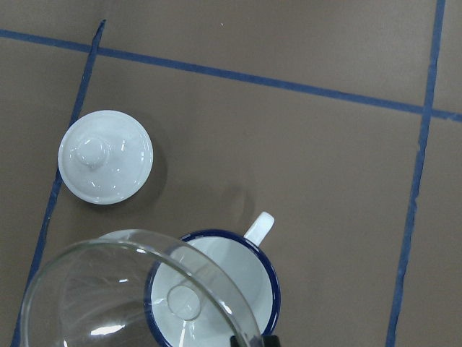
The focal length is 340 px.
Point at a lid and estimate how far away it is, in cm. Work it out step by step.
Position in the image: (105, 155)
Endpoints: (71, 191), (138, 124)
Size in pixels = √((138 − 71)² + (191 − 124)²) = 95 px
Physical size ≈ 10.6 cm
Distance from the camera = focal length × physical size / size in pixels = 340 × 10.6 / 95 = 37.9 cm
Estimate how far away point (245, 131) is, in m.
0.377
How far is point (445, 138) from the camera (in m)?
0.362
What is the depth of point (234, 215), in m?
0.368
